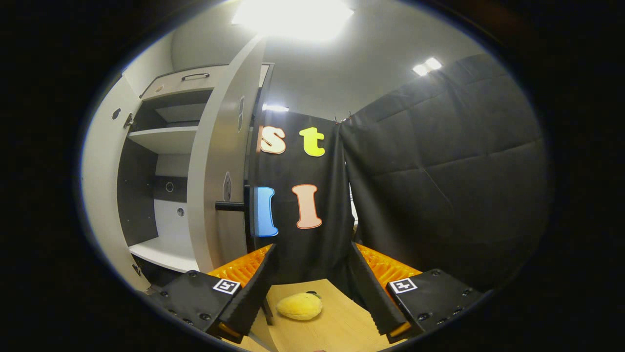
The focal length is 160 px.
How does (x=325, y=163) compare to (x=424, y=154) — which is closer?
(x=424, y=154)

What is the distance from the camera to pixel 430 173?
1.742 feet

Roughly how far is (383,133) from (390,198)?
40.9 cm

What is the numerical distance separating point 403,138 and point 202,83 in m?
0.937

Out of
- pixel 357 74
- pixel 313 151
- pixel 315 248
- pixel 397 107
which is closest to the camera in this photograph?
pixel 397 107

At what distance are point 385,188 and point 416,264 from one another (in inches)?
19.23

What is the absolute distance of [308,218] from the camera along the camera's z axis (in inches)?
34.99

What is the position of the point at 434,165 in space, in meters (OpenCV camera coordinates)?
(0.524, -0.064, 0.515)

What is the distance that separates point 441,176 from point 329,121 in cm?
95.6

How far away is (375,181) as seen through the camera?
0.820 metres

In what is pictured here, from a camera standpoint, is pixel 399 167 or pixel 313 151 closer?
pixel 399 167

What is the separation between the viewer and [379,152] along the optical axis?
0.805 m

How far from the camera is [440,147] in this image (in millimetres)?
485

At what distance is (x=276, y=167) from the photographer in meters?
0.893

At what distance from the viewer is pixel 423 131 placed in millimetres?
563

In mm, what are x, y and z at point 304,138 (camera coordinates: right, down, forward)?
(-56, -317, 1039)

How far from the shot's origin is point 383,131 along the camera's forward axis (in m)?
0.791

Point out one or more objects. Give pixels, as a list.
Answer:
- table [342, 325]
- yellow plush fruit [299, 305]
